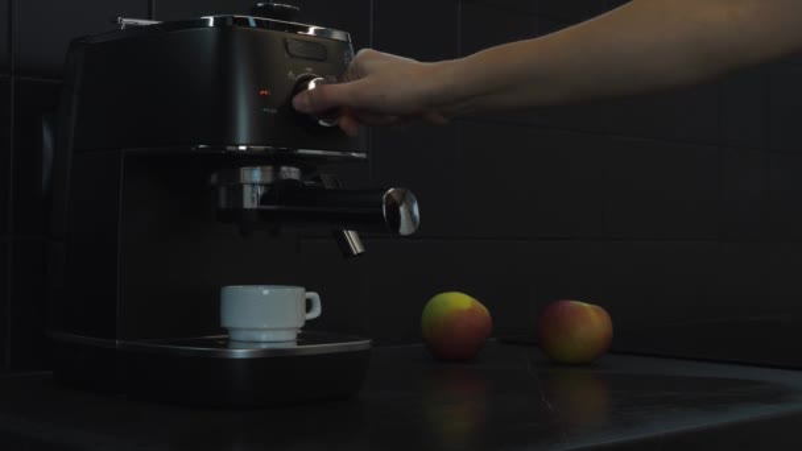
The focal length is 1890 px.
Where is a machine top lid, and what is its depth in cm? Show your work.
Position in the image: (215, 23)
Edge pixels: (83, 38), (347, 33)
Span in pixels = sqrt((347 - 83)**2 + (38 - 33)**2) = 264 px
True span ~ 22.2 cm
Depth = focal length * true span / span in pixels = 1890 * 22.2 / 264 = 158.9 cm
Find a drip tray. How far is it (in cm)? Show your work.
Position in the image: (246, 369)
Edge pixels: (127, 372), (367, 367)
Span in pixels = sqrt((367 - 127)**2 + (372 - 367)**2) = 240 px
True span ~ 19.8 cm
Depth = focal length * true span / span in pixels = 1890 * 19.8 / 240 = 155.9 cm
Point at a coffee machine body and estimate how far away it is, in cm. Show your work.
Position in the image: (199, 211)
Edge pixels: (178, 401), (218, 16)
Span in pixels = sqrt((218 - 178)**2 + (401 - 16)**2) = 387 px
True span ~ 32.6 cm
Depth = focal length * true span / span in pixels = 1890 * 32.6 / 387 = 159.2 cm
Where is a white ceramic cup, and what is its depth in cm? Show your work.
Position in the image: (267, 311)
Edge pixels: (220, 314), (321, 309)
Span in pixels = sqrt((321 - 220)**2 + (314 - 309)**2) = 101 px
True span ~ 8.4 cm
Depth = focal length * true span / span in pixels = 1890 * 8.4 / 101 = 157.2 cm
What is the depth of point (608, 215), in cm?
252.0
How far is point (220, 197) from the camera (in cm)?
160.2
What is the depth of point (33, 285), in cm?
178.5
